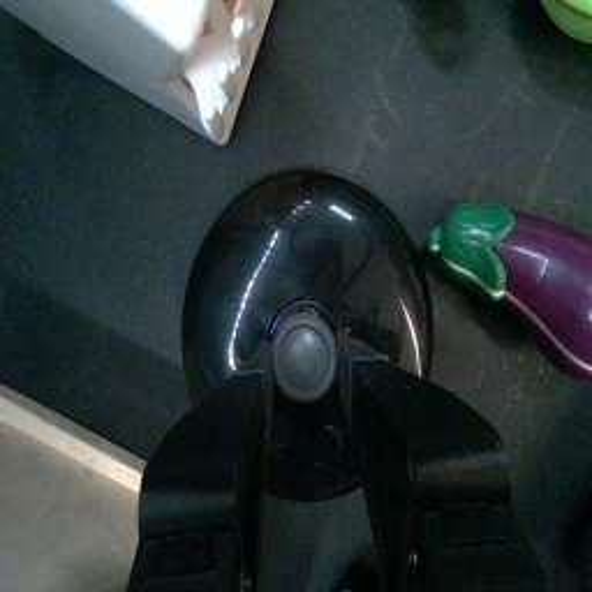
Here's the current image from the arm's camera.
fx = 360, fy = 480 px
the spot at pixel (91, 109) camera depth: 16.1 cm
the spot at pixel (98, 509) camera depth: 15.1 cm
the spot at pixel (132, 329) camera depth: 16.8 cm
